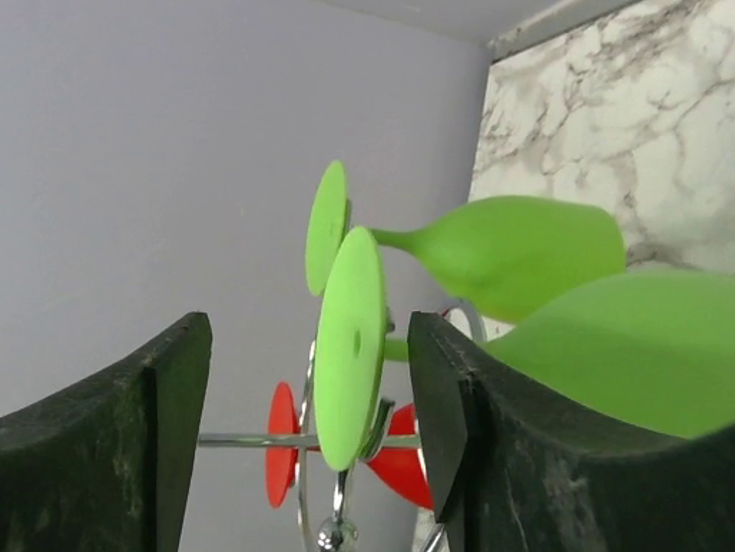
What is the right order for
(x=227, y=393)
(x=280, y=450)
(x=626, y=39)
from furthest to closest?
(x=227, y=393)
(x=626, y=39)
(x=280, y=450)

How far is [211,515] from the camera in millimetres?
659

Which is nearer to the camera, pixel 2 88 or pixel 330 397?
pixel 330 397

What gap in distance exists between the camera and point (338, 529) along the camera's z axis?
0.603 ft

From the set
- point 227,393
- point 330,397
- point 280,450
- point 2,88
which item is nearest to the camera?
point 330,397

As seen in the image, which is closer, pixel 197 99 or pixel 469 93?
pixel 197 99

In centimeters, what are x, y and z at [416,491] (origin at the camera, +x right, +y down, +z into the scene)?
(3.0, 13.4, 35.9)

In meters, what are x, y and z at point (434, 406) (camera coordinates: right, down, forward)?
(0.014, 0.027, 0.118)

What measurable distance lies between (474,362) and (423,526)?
2.095 ft

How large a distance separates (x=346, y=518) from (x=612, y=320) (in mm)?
107

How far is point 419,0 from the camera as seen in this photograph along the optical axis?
594 mm

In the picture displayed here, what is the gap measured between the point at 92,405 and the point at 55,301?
572 millimetres

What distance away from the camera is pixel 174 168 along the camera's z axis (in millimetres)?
598

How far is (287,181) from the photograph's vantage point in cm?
63.7

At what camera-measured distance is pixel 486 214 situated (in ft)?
1.061

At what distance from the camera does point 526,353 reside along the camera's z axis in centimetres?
18.7

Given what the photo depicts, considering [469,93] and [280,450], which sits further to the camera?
[469,93]

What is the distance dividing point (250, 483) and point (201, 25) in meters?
0.524

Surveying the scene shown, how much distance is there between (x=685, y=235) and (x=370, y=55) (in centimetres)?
41.0

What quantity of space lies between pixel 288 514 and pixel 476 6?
61.8 cm

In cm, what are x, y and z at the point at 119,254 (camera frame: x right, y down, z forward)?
(-26.7, -2.3, 59.2)

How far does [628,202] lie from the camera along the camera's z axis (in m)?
0.427

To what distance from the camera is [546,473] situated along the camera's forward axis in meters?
0.063
